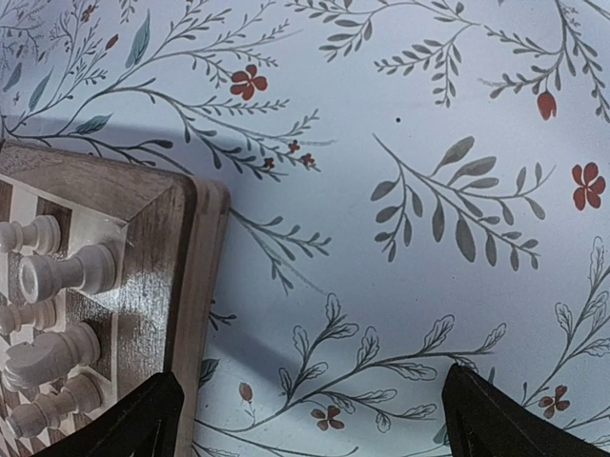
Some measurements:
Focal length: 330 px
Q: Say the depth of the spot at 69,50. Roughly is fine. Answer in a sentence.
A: The spot at 69,50 has a depth from the camera of 0.14 m.
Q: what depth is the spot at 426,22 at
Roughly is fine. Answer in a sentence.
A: From the viewpoint of this photo, the spot at 426,22 is 0.09 m away.
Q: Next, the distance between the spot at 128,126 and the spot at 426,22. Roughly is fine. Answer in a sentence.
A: The direct distance between the spot at 128,126 and the spot at 426,22 works out to 0.13 m.
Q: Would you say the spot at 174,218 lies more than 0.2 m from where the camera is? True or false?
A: false
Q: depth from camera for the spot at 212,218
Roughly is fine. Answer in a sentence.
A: As far as I can tell, the spot at 212,218 is 0.10 m from the camera.
